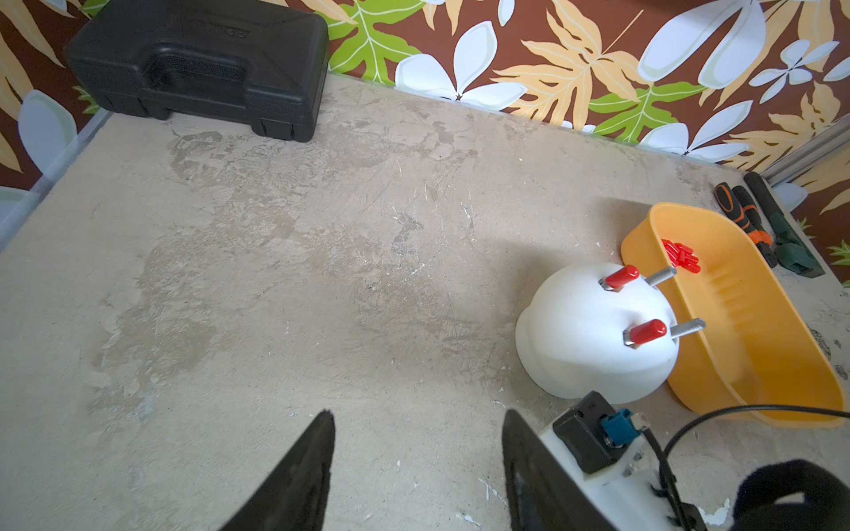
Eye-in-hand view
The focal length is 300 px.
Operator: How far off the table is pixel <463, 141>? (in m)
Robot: It's 0.000 m up.
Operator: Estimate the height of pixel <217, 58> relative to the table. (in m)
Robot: Its height is 0.064 m.
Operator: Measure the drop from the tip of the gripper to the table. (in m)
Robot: I'd estimate 0.184 m.
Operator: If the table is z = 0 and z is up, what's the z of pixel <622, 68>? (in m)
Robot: Its height is 0.091 m.
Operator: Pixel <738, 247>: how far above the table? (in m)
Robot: It's 0.054 m up.
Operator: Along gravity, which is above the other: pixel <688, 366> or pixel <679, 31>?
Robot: It's pixel <679, 31>.
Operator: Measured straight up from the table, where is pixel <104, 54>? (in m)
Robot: It's 0.064 m up.
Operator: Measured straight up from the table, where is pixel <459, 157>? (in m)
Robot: Its height is 0.000 m.
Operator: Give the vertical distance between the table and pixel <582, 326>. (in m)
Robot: Its height is 0.096 m.
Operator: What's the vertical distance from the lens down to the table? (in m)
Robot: The camera is at 0.289 m.
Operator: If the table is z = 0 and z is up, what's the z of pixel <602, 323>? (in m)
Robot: Its height is 0.106 m.
